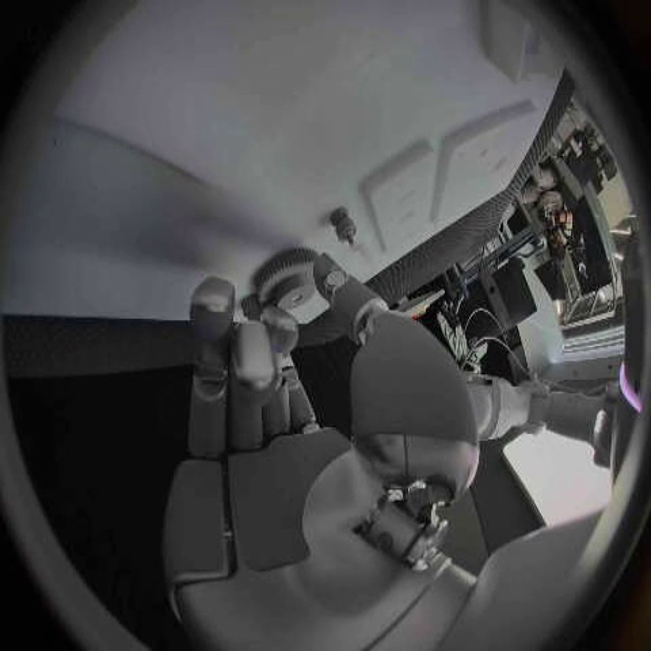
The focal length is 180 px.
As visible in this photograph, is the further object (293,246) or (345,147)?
(293,246)

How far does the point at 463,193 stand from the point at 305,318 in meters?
0.258

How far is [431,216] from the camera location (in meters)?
0.165

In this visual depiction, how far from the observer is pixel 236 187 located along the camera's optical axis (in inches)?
2.70

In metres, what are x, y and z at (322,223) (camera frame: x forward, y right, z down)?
(0.118, 0.001, -0.056)

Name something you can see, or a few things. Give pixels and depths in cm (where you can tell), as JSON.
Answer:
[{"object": "board", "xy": [270, 110]}, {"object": "gear", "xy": [288, 270], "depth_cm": 12.8}, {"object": "small upright peg", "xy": [342, 221], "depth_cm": 11.2}]

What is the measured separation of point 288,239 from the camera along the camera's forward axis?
0.386 ft

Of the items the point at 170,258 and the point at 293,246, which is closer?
the point at 170,258

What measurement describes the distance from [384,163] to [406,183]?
0.024m

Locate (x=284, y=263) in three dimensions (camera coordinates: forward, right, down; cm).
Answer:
(12.6, -2.6, -3.5)

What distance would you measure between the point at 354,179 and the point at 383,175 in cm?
1.9

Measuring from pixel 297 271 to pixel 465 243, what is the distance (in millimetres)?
446

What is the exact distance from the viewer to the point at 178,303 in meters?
0.110

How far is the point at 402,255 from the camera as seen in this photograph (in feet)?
0.796

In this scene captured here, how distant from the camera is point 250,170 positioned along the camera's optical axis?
0.064 meters

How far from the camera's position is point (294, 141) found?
6.2 centimetres

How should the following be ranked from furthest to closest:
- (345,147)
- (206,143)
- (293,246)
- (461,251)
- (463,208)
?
(461,251) > (463,208) > (293,246) > (345,147) > (206,143)

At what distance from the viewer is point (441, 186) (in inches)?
4.74
